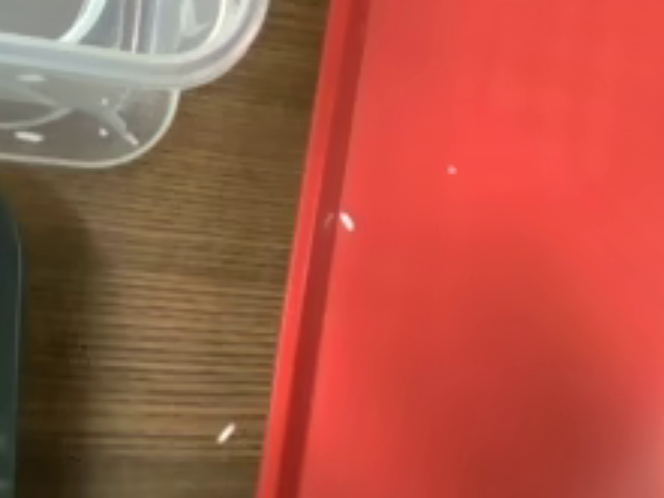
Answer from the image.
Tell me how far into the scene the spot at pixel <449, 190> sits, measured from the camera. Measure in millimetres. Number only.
301

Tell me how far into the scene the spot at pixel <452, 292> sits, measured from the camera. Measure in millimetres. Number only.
300

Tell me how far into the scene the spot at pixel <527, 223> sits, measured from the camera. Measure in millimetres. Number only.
308

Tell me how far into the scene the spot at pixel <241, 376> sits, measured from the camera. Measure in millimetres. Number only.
283

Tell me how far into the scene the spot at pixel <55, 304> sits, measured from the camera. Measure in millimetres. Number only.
271

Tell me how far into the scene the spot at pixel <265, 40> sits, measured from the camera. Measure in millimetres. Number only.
290

